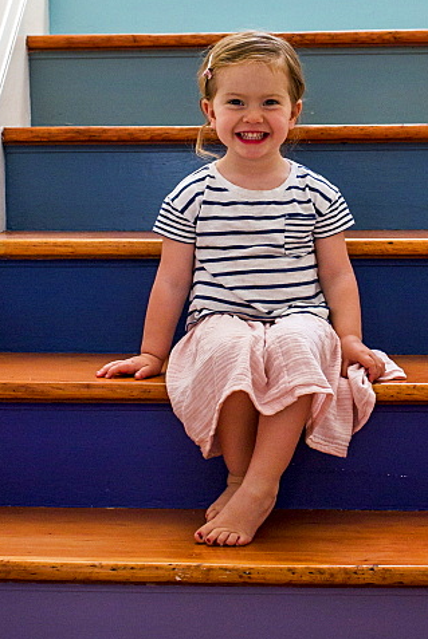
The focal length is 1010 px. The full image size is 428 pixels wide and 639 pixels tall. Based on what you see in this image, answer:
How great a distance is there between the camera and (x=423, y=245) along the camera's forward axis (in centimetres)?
149

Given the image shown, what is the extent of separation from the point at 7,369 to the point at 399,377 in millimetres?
557

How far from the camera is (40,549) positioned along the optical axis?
1271mm

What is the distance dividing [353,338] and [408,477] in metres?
0.20

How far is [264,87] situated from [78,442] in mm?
558

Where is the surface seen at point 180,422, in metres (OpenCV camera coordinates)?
(-0.04, 0.14, 1.37)

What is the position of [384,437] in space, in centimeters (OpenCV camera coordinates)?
(23, 16, 135)

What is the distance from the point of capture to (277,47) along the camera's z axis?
1.44 metres

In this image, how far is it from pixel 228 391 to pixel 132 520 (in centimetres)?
23

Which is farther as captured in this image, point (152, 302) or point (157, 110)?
point (157, 110)

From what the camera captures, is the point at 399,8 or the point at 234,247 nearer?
the point at 234,247

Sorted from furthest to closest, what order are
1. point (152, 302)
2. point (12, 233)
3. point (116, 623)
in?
1. point (12, 233)
2. point (152, 302)
3. point (116, 623)

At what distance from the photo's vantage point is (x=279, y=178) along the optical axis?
148 cm

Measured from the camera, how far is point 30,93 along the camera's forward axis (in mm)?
1961

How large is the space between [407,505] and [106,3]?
4.26ft

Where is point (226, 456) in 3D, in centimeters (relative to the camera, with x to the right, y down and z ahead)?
(2, 18, 134)

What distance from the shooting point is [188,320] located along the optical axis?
144 centimetres

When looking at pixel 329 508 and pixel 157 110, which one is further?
pixel 157 110

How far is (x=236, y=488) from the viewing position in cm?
135

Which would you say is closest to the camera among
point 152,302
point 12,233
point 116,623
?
point 116,623

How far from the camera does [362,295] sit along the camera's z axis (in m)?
1.53

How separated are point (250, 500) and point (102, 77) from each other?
98 centimetres

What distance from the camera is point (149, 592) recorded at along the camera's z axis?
1.23 meters
